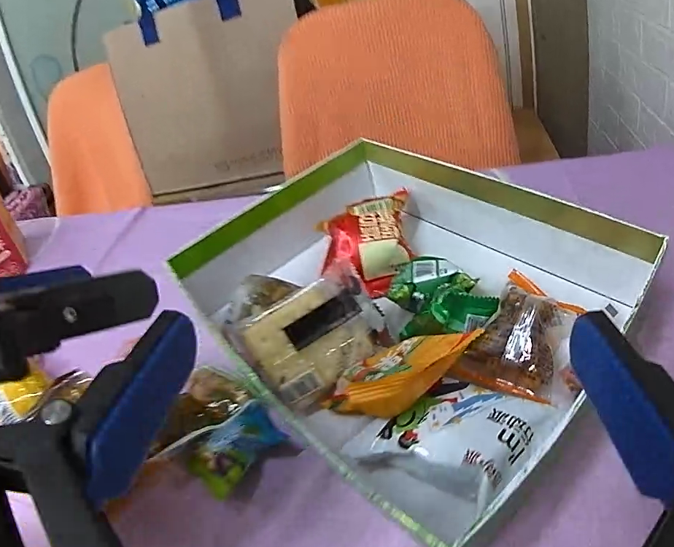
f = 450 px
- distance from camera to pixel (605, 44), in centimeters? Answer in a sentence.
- Seen from the camera, pixel (605, 44) lies at a depth of 70.1 cm.
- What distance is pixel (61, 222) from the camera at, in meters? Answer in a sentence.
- From the lens, pixel (61, 222) is about 0.592 m away.
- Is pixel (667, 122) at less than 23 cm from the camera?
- no
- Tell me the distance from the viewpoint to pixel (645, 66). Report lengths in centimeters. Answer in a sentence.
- The distance from the camera to pixel (645, 66) is 55.0 cm.
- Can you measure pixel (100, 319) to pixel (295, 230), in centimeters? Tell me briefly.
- Straight-line distance, pixel (100, 319) to pixel (295, 230): 26.4 cm.
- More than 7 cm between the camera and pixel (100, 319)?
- yes
